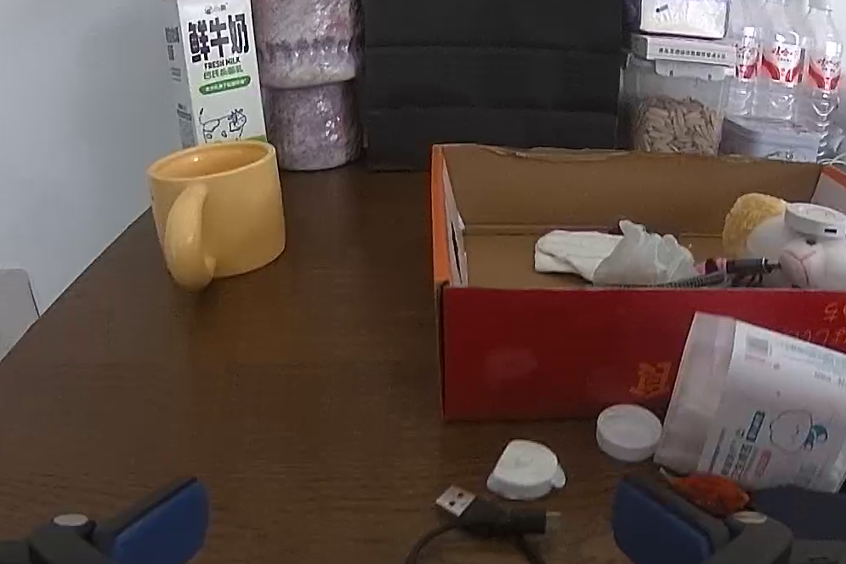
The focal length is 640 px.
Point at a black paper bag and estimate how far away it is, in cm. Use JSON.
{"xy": [491, 13], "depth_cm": 55.7}
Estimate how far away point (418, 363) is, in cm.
33.5
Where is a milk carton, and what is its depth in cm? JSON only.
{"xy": [214, 55], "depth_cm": 53.1}
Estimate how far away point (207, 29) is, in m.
0.516
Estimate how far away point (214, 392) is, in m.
0.317
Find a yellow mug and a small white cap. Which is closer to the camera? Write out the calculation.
Yellow mug: pixel (218, 221), depth ≈ 40.7 cm
Small white cap: pixel (525, 470), depth ≈ 24.8 cm
Compare the depths: 24.8 < 40.7
Answer: small white cap
